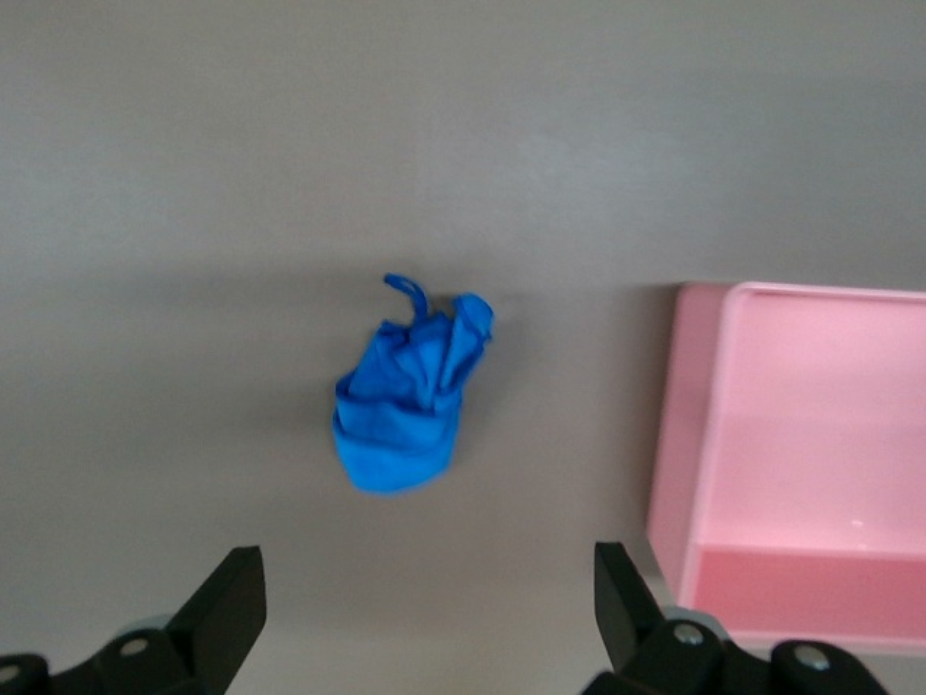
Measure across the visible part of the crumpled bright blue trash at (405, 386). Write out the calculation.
Actual span ~ 14.7 cm
Opposite edges: (370, 493), (431, 308)
Apparent span = sqrt((431 - 370)**2 + (493 - 308)**2) = 195 px
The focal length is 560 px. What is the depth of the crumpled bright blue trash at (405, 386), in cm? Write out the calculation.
Distance from the camera = focal length * actual span / apparent span = 560 * 14.7 / 195 = 42.2 cm
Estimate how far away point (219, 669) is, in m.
0.122
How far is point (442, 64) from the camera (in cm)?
38.5
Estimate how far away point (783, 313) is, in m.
0.420
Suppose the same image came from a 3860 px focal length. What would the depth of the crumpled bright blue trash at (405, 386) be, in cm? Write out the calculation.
Distance from the camera = focal length * actual span / apparent span = 3860 * 14.7 / 195 = 291.0 cm
